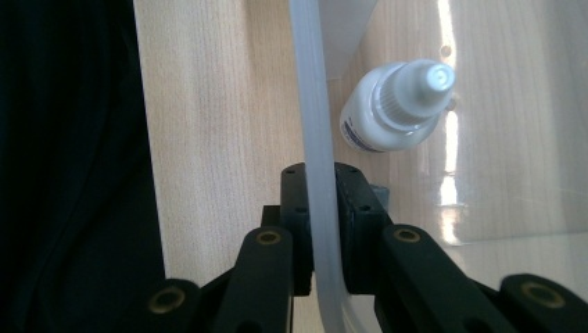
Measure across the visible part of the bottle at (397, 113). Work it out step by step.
Physical size ≈ 2.9 cm
Edge pixels: (397, 63), (397, 149)
Apparent size = 149 − 63 = 86 px
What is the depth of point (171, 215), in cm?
16.2
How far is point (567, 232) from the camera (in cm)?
15.6
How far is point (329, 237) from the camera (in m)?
0.063
